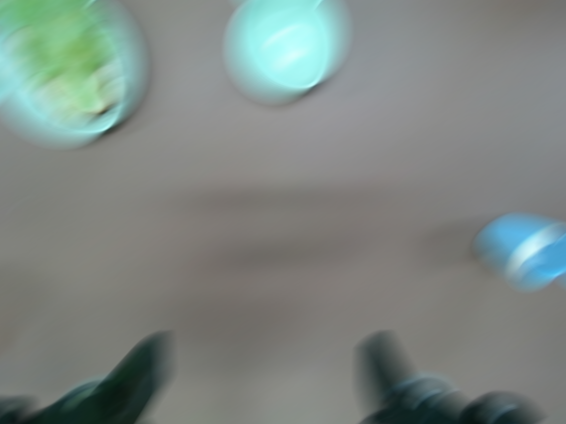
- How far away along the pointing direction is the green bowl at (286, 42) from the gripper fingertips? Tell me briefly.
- The green bowl at (286, 42): 0.336 metres.
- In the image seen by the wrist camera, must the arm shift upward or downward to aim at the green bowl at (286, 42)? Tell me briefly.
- Move the hand up.
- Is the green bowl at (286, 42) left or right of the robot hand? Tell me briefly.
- Right!
